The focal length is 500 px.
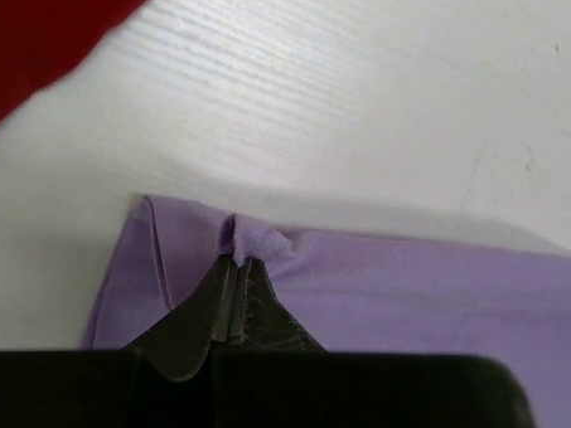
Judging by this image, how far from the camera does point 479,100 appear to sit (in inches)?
9.56

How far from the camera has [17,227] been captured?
0.185 meters

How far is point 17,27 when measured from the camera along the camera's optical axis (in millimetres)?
161

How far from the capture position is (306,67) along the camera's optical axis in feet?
0.691

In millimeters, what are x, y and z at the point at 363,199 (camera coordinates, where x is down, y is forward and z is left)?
(-7, 233, -36)

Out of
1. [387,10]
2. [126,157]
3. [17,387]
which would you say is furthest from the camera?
[387,10]

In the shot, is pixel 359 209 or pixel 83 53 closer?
pixel 83 53

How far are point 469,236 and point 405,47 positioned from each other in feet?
0.332

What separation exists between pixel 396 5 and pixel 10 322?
0.689ft

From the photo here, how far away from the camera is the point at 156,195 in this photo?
7.90 inches

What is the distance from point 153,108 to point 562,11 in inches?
8.05

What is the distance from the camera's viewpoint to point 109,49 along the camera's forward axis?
18.3cm

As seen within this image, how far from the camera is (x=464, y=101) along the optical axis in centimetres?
24.0

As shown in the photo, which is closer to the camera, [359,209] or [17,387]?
[17,387]

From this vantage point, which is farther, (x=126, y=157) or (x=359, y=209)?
(x=359, y=209)

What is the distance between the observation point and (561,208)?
0.902 ft

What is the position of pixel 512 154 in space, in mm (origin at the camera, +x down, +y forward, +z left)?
(-30, 256, -115)

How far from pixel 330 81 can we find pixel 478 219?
108mm

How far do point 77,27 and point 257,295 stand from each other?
0.122m

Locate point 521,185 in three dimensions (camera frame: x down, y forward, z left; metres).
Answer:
(-0.015, 0.262, -0.122)

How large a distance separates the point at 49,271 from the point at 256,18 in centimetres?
13.2

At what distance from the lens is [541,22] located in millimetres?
245

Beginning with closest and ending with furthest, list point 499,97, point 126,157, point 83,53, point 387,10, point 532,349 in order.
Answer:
point 83,53
point 126,157
point 387,10
point 499,97
point 532,349
